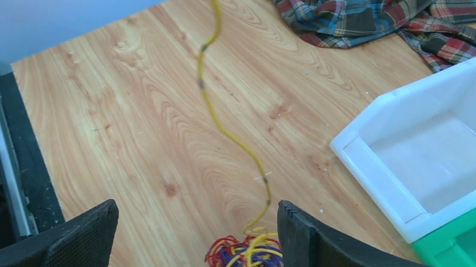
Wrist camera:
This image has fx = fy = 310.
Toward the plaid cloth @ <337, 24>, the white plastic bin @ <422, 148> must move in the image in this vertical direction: up.
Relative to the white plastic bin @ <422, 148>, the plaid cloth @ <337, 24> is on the left in the image.
